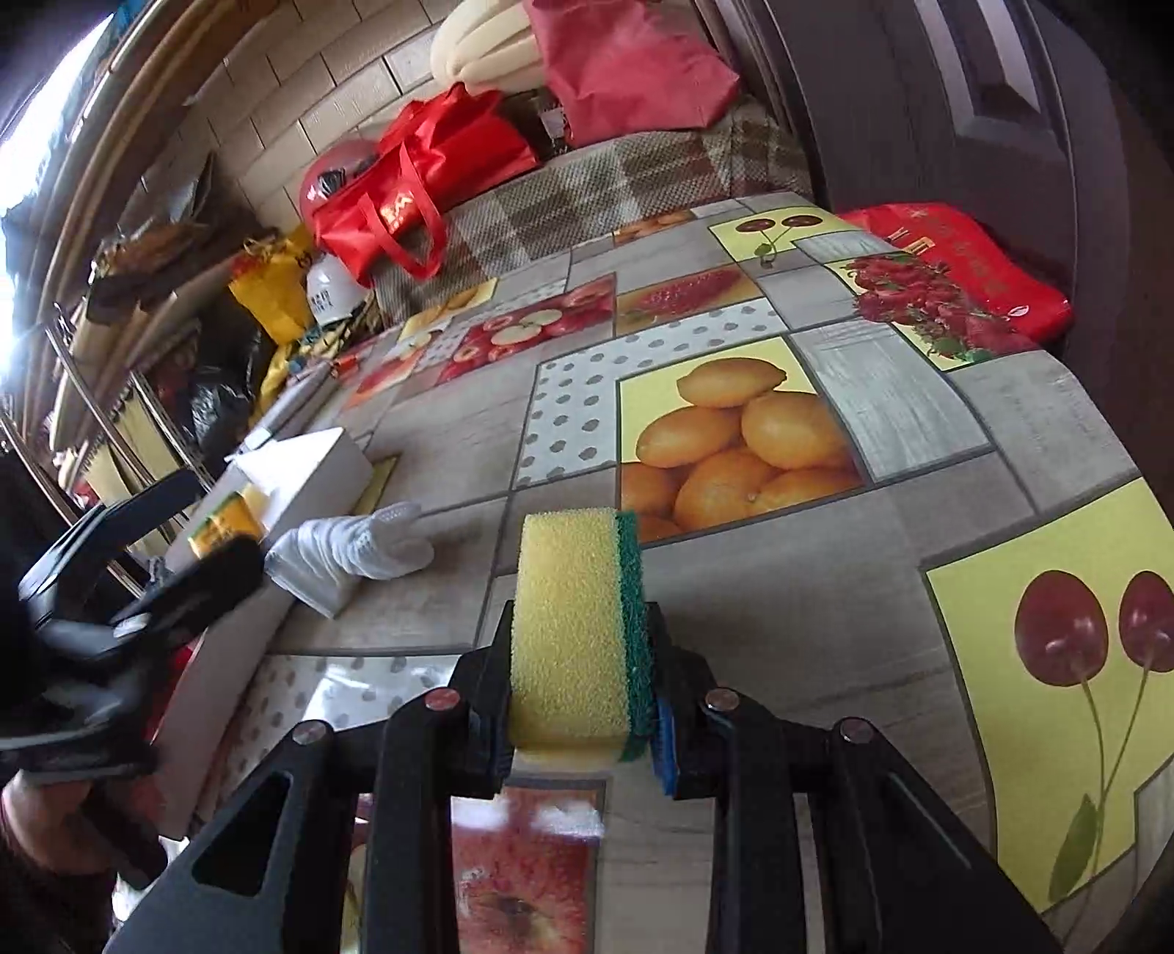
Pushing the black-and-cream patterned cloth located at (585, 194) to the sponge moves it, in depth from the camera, closer
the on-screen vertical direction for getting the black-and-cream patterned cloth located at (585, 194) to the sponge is down
